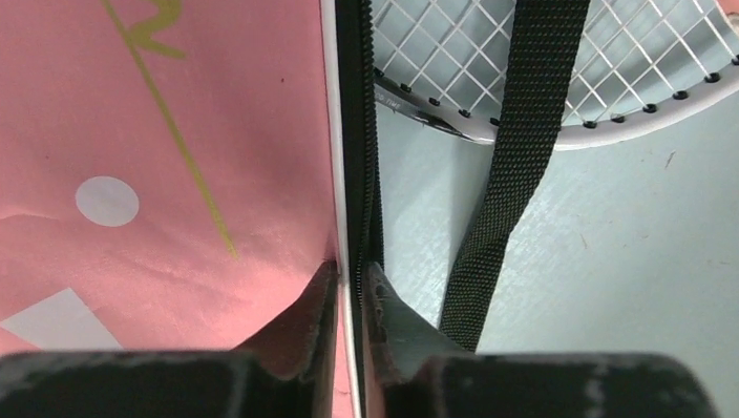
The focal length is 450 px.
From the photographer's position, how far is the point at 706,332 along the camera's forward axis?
0.738 feet

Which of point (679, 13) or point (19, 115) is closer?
point (19, 115)

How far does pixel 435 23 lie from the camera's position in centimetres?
12.4

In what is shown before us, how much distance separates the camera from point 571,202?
0.557 feet

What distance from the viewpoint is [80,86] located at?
0.108 metres

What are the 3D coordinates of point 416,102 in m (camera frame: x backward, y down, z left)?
(-0.130, -0.030, -0.013)

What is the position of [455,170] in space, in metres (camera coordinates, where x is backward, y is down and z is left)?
(-0.154, -0.013, -0.029)

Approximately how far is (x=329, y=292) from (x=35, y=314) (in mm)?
99

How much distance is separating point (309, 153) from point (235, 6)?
0.042 meters

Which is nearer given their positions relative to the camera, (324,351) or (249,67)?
(324,351)

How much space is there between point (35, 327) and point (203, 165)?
80 mm

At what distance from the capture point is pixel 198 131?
12.0 centimetres

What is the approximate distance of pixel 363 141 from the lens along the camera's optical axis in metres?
0.125

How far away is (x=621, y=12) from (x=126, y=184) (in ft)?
0.492

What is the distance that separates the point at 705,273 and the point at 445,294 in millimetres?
121

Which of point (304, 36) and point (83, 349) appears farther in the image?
point (83, 349)

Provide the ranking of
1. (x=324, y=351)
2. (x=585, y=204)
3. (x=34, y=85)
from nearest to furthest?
(x=324, y=351)
(x=34, y=85)
(x=585, y=204)

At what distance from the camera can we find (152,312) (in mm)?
146

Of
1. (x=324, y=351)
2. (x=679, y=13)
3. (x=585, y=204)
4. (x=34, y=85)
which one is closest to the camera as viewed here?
(x=324, y=351)

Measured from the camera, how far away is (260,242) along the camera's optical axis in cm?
14.1

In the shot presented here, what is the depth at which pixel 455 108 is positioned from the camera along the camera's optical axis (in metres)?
0.136

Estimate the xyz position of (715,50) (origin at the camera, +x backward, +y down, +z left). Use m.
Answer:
(-0.142, -0.049, -0.107)
